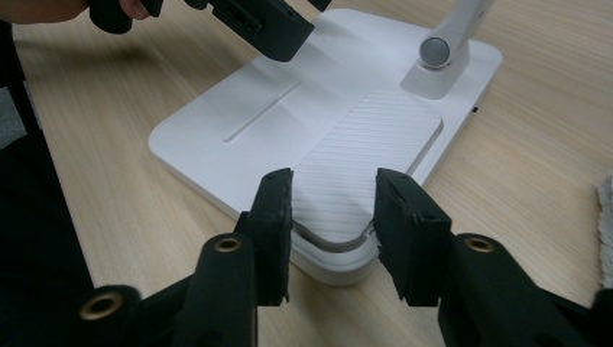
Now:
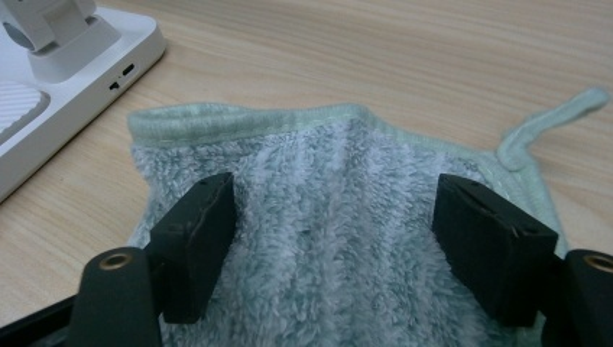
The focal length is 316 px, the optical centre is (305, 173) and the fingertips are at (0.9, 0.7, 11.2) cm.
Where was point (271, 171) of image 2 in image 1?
out of view
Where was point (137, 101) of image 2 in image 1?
[494, 118]
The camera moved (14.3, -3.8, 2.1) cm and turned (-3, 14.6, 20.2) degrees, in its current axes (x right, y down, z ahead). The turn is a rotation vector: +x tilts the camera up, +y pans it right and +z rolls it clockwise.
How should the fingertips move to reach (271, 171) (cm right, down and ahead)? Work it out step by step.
Same point in image 1: out of view, so can't triangulate
Depth by eye ≈ 11.9 cm
Right of the camera = (x - centre x) · depth / focal length = (271 - 305) · 11.9 / 316 = -1.3 cm
Down from the camera = (y - centre y) · depth / focal length = (171 - 173) · 11.9 / 316 = -0.1 cm
Offset = (right, down, depth) - fingertips = (-1.3, -0.1, 11.9) - (0.9, 0.7, 11.2) = (-2.2, -0.8, 0.7) cm
Between the fingers? maybe
